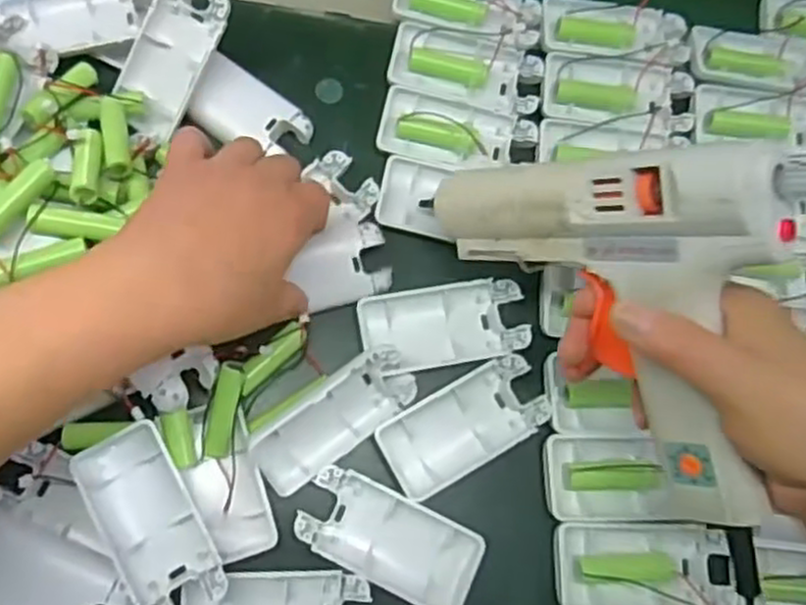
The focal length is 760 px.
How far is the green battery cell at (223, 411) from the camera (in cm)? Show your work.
Edges: (231, 364), (214, 459)
Actual size ≈ 5.1 cm
Size in the image = √((231 − 214)² + (459 − 364)²) = 97 px
Depth = focal length × actual size ÷ size in the image = 760 × 5.1 ÷ 97 = 40.0 cm
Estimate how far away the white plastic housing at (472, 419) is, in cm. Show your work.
Edges: (399, 484), (546, 397)
Actual size ≈ 9.5 cm
Size in the image = √((546 − 399)² + (484 − 397)²) = 171 px
Depth = focal length × actual size ÷ size in the image = 760 × 9.5 ÷ 171 = 42.2 cm
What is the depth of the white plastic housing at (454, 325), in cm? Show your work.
Edges: (363, 351), (530, 325)
Actual size ≈ 9.6 cm
Size in the image = √((530 − 363)² + (351 − 325)²) = 169 px
Depth = focal length × actual size ÷ size in the image = 760 × 9.6 ÷ 169 = 43.2 cm
